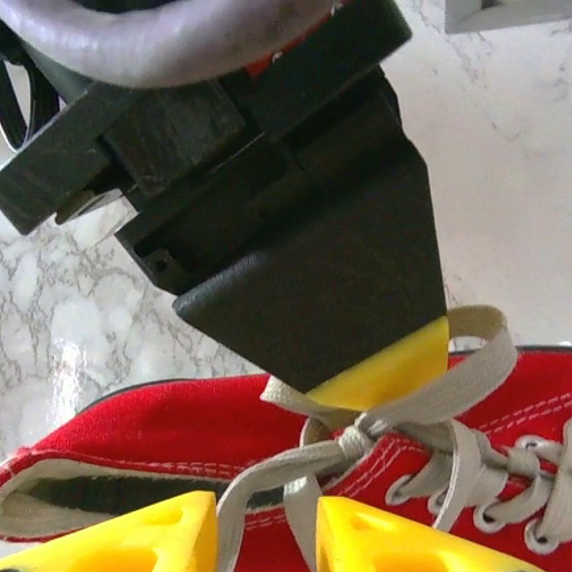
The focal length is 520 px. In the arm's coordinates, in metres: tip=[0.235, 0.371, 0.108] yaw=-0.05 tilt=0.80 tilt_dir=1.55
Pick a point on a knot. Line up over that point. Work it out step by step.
Knot: at (353, 442)
Going straight down, the gripper lands at: (274, 521)
Offset right in the image ≈ 0.020 m
Offset up in the image ≈ 0.018 m
Image right, in the arm's axes = (cos(yaw), sin(yaw)) = (cos(-0.05), sin(-0.05)) = (0.999, -0.050)
Image up, in the arm's axes = (-sin(yaw), cos(yaw)) = (0.050, 0.999)
Move = offset right * image right + offset up * image up = 0.020 * (0.999, -0.050) + 0.018 * (0.050, 0.999) = (0.021, 0.017) m
Target = tip + move = (0.235, 0.371) + (0.021, 0.017) = (0.256, 0.388) m
Length of the move = sqrt(0.021^2 + 0.017^2) = 0.027 m
Lined up before moving (within 0.02 m)? 0.027 >= 0.02, so no
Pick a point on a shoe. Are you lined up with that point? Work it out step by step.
Shoe: at (547, 457)
Going straight down, the gripper lands at: (274, 521)
Offset right in the image ≈ 0.075 m
Offset up in the image ≈ 0.016 m
Image right, in the arm's axes = (cos(yaw), sin(yaw)) = (cos(-0.05), sin(-0.05)) = (0.999, -0.050)
Image up, in the arm's axes = (-sin(yaw), cos(yaw)) = (0.050, 0.999)
Move = offset right * image right + offset up * image up = 0.075 * (0.999, -0.050) + 0.016 * (0.050, 0.999) = (0.076, 0.012) m
Target = tip + move = (0.235, 0.371) + (0.076, 0.012) = (0.311, 0.383) m
Length of the move = sqrt(0.076^2 + 0.012^2) = 0.077 m
Lined up (within 0.02 m)? 0.077 >= 0.02, so no
